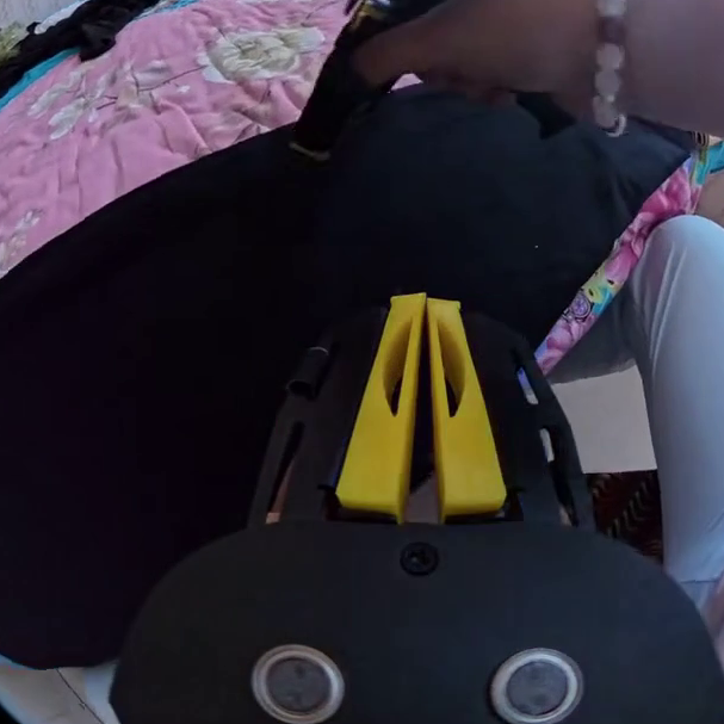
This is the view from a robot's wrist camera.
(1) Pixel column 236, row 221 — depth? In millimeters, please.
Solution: 233 mm
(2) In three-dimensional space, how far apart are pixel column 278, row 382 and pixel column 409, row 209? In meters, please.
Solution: 0.16 m
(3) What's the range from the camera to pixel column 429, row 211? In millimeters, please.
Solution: 247 mm
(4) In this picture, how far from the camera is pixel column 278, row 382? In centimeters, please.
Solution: 22 cm
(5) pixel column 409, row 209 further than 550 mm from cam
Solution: no
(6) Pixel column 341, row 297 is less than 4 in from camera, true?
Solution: no
